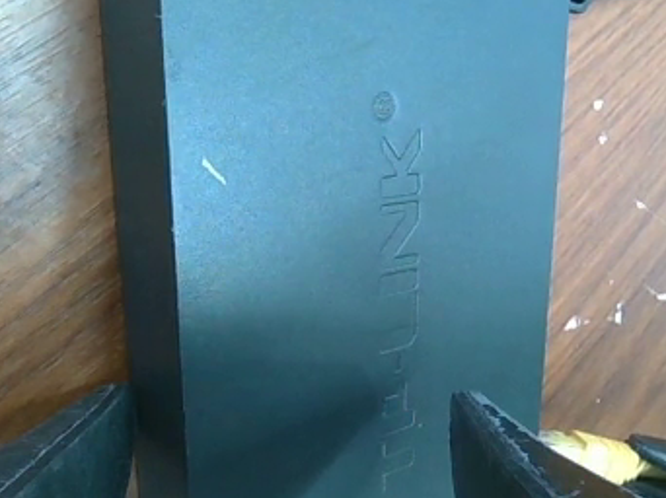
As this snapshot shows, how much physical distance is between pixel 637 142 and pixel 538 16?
0.10 metres

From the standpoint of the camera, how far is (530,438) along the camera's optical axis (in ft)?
0.37

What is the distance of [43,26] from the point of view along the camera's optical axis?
0.13 metres

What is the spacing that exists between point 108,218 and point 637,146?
173 millimetres

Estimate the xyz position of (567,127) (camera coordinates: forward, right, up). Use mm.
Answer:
(219, 67, 35)

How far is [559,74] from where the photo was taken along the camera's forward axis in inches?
6.61

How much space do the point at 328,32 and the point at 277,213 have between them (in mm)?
32

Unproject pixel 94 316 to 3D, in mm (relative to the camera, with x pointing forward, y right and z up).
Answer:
(145, -46, -13)

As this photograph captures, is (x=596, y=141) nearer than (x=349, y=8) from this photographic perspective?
No

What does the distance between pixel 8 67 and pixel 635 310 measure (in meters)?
0.21

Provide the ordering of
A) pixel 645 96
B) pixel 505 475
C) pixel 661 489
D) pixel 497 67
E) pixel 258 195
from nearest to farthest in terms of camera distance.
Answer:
pixel 505 475
pixel 258 195
pixel 497 67
pixel 661 489
pixel 645 96

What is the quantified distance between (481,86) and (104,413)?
0.10 m

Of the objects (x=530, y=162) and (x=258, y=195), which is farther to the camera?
(x=530, y=162)

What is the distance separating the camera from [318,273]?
0.14 metres

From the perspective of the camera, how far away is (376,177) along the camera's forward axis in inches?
5.61

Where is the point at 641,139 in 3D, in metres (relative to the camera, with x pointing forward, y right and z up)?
(0.243, 0.098, 0.035)

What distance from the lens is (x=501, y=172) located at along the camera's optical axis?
0.531ft

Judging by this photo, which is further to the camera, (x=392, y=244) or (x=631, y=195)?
(x=631, y=195)

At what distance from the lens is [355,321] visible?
0.15m

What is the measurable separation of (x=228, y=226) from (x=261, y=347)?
2.3 cm

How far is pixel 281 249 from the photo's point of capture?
133 mm

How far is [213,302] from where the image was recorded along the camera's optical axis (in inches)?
5.01

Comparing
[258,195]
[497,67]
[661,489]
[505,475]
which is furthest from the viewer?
[661,489]
